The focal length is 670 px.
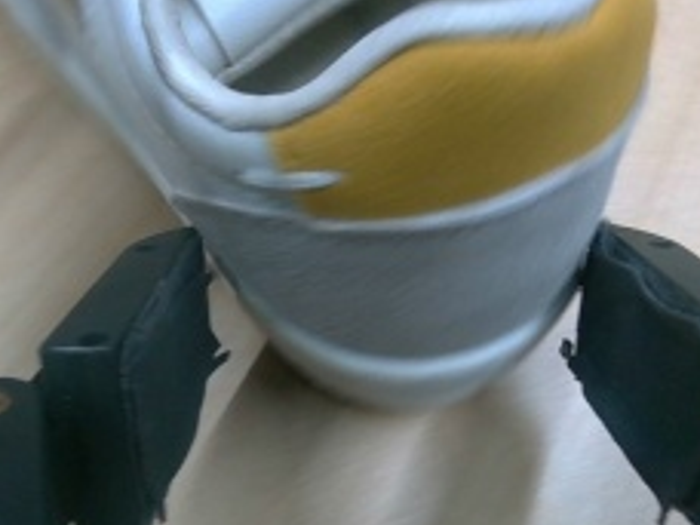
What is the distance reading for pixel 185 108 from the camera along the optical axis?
6.9 centimetres

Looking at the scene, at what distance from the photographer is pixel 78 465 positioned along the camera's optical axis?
7.1cm

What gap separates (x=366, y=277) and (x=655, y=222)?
0.085m

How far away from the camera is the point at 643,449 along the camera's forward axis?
3.31 inches

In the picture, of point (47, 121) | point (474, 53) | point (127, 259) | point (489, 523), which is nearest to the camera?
point (474, 53)

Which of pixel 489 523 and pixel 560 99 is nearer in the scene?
pixel 560 99

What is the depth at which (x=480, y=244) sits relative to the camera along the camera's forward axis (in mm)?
75

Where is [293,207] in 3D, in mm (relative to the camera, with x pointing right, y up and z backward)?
(-6, 6, -71)

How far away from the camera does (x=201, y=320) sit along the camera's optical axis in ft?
0.301

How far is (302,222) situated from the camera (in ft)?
0.238

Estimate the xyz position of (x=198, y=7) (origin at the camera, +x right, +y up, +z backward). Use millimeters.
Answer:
(-19, 33, -87)

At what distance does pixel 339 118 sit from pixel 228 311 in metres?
0.058

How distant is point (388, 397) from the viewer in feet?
0.321

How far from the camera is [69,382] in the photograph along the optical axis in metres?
0.069

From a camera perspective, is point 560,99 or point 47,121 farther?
point 47,121

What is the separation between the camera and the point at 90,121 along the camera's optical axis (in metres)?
0.136

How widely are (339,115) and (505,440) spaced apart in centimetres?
7.4

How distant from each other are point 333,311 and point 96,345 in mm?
28

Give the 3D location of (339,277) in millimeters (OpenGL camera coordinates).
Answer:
(-1, -2, -79)

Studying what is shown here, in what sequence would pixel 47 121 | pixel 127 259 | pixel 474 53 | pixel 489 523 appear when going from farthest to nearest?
1. pixel 47 121
2. pixel 489 523
3. pixel 127 259
4. pixel 474 53

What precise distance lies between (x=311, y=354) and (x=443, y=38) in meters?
0.046

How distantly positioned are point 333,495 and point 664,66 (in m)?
0.121

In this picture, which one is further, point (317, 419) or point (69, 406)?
point (317, 419)
